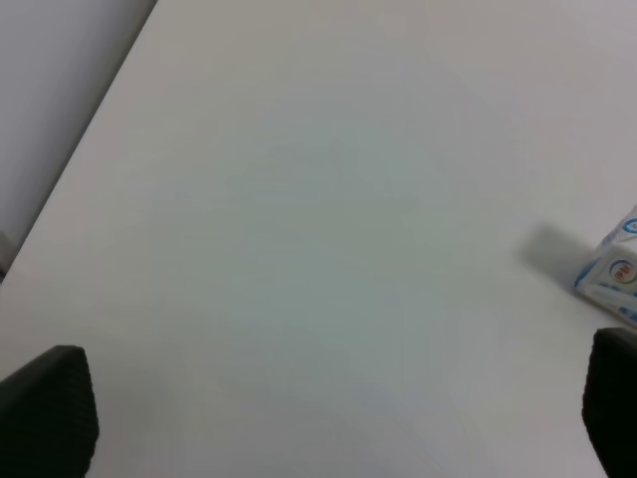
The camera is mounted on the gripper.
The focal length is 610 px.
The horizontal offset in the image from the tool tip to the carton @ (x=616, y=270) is 0.175 meters to the right.
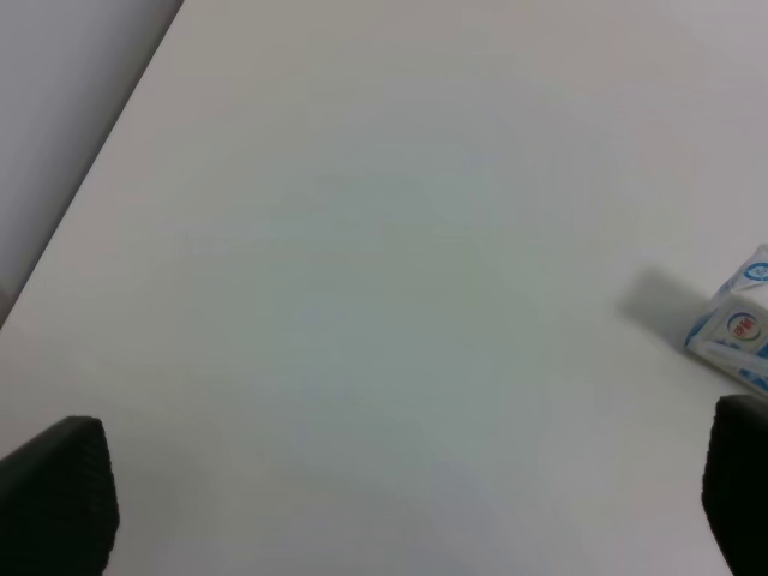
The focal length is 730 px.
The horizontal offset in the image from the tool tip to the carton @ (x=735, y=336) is 0.175 meters to the right.
